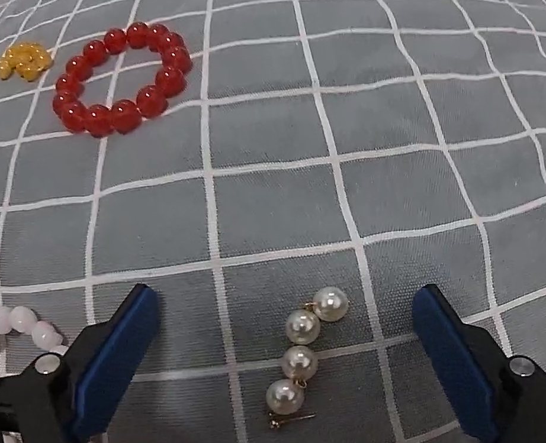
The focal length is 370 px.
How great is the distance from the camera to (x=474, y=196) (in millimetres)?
131

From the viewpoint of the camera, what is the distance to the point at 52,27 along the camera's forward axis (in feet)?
0.62

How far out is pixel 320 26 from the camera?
170 millimetres

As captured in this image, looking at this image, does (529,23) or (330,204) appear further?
(529,23)

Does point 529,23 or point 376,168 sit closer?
point 376,168

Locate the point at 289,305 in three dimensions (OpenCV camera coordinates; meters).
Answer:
(0.005, 0.028, 0.120)

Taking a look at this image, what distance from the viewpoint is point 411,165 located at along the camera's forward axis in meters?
0.14

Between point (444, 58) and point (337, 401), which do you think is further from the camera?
point (444, 58)

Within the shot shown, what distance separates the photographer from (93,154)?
0.478 ft

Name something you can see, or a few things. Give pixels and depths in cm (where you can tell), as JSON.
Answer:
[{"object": "pearl earring", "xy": [304, 351], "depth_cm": 11.1}, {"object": "pale pink bead bracelet", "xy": [16, 324]}, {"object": "red bead bracelet", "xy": [124, 78]}]

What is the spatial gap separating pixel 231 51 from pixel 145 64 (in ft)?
0.15

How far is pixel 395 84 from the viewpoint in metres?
0.15

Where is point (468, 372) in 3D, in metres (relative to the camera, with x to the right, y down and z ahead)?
(0.045, 0.037, 0.072)

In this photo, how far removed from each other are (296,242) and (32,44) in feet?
0.67

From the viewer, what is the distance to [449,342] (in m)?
0.08

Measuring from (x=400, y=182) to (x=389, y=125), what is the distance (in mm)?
27

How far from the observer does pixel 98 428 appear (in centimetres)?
6.6

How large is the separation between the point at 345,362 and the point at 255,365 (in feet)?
0.10
